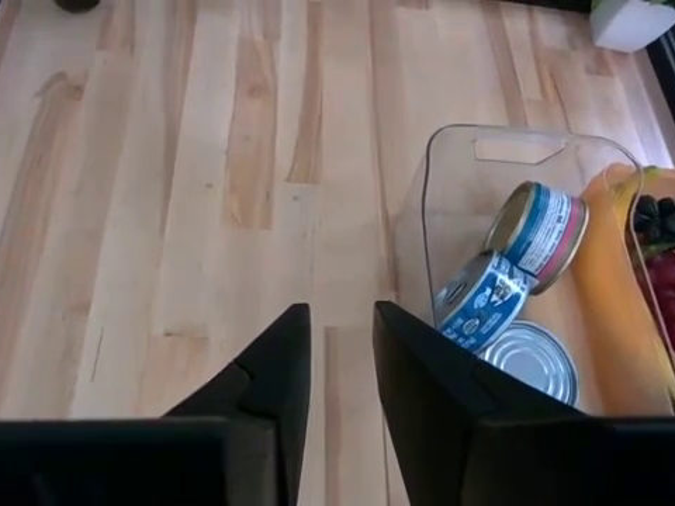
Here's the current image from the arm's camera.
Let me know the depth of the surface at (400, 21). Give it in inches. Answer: roughly 20.3 inches
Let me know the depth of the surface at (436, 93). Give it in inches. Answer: roughly 19.0 inches
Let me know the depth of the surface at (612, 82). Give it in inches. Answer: roughly 21.5 inches
